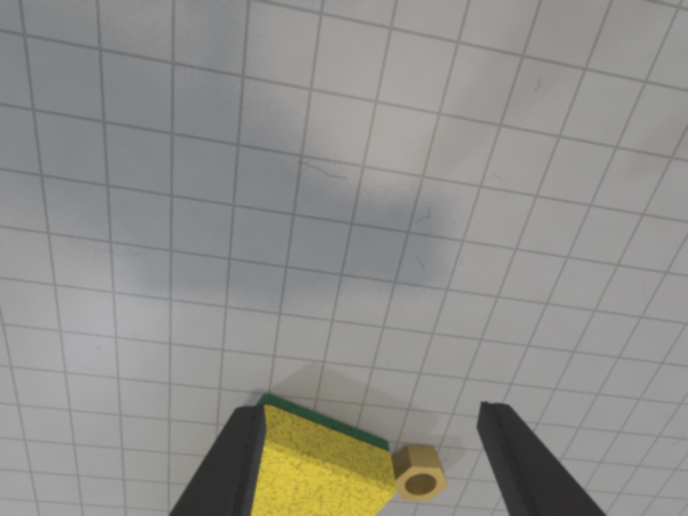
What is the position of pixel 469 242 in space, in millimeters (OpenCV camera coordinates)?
(52, -6, 177)

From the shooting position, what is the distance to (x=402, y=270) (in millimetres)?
182

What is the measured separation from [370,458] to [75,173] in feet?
0.58

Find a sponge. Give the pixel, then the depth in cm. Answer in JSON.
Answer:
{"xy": [319, 466], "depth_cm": 18.9}

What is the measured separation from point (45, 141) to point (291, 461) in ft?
0.52

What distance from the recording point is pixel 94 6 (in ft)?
0.45

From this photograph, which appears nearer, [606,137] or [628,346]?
[606,137]

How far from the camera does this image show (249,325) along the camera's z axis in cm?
19.1

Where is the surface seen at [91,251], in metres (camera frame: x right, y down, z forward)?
(-0.102, -0.003, 0.172)

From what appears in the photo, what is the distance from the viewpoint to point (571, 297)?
191 millimetres

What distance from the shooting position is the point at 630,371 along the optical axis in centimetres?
21.1

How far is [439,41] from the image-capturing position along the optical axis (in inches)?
5.69

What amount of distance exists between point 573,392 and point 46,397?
259mm

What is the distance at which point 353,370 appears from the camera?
0.670ft

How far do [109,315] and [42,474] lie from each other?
0.11 metres

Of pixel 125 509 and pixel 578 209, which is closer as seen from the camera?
pixel 578 209

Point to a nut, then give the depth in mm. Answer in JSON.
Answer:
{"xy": [414, 464], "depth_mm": 216}

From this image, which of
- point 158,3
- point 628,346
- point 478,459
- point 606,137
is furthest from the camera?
point 478,459

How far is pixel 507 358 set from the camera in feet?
0.67
